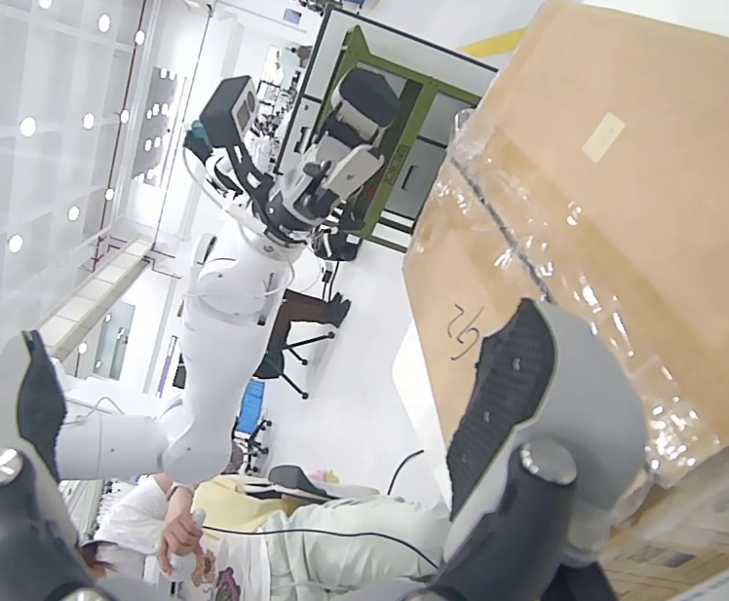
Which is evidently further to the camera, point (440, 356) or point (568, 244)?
point (440, 356)

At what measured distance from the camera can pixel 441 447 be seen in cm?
63.1

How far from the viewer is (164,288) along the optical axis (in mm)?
6242

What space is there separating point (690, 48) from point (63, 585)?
0.897 feet

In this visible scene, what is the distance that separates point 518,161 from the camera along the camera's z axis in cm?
31.7

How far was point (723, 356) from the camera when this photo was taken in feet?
0.527

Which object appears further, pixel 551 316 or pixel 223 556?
pixel 223 556

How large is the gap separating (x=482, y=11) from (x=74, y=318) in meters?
5.782

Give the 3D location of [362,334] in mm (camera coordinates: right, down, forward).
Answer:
(-48, 217, 3039)

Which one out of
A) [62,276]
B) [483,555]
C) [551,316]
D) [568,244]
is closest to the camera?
[483,555]

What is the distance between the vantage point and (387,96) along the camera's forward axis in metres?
0.423

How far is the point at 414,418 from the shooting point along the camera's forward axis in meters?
0.725

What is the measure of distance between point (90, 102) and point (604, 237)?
6.958 m

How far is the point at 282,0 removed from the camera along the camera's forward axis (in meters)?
5.999

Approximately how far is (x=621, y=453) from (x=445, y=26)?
3.641m

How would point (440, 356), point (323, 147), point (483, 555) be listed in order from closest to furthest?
point (483, 555)
point (440, 356)
point (323, 147)

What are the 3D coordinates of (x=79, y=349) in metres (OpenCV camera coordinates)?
(-3.907, 0.663, 5.736)

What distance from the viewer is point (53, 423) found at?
9.1 cm

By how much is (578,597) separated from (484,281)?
0.245 meters

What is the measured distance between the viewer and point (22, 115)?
14.753ft

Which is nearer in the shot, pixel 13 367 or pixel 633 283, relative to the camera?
pixel 13 367

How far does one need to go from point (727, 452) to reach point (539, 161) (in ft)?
0.629

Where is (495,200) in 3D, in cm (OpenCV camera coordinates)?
(8.4, -6.7, 33.0)
